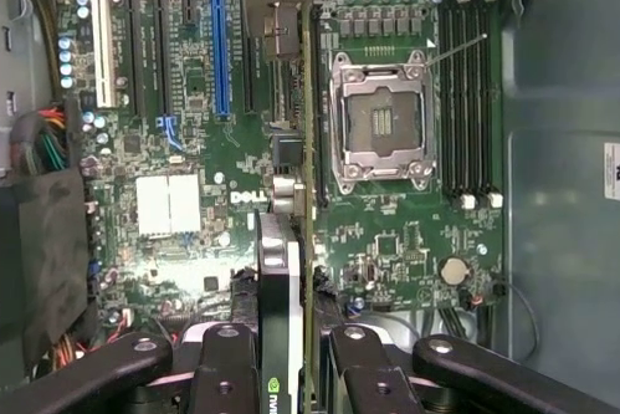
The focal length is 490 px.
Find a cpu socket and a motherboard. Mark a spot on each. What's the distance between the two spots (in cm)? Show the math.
Cpu socket: pixel (382, 102), depth ≈ 35.9 cm
Motherboard: pixel (189, 146), depth ≈ 35.8 cm
Offset across the image ≈ 14.5 cm
Depth offset = 35.9 - 35.8 = 0.1 cm
Straight-line distance = √(offset across the image² + depth offset²) = √(14.5² + 0.1²) = 14.5 cm
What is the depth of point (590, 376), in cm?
27.7
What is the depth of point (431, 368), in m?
0.094
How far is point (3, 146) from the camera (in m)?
0.280
